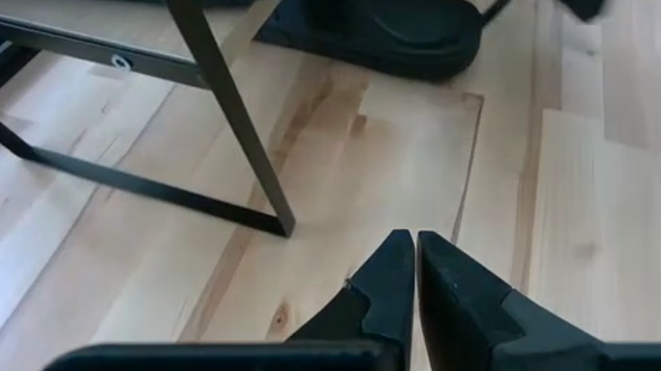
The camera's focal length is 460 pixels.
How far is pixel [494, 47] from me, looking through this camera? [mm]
360 mm

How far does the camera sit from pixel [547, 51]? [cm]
35.3 cm

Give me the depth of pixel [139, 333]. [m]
0.248 m

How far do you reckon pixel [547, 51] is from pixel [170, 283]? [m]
0.324 m

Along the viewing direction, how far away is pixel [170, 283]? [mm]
262 mm

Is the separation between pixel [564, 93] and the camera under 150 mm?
No

